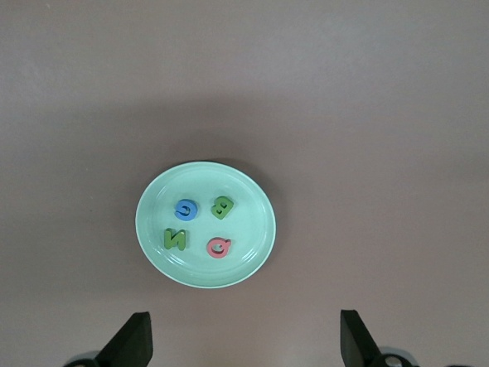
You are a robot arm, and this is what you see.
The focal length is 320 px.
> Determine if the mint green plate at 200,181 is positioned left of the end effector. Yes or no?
Yes.
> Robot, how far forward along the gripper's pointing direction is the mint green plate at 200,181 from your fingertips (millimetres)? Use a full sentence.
The approach-axis offset between the TCP and the mint green plate at 200,181 is 298 mm.
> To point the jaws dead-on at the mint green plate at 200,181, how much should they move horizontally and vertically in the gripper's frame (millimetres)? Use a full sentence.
In gripper coordinates, pointing the fingers straight at the mint green plate at 200,181 calls for a shift of 81 mm left and 52 mm up.
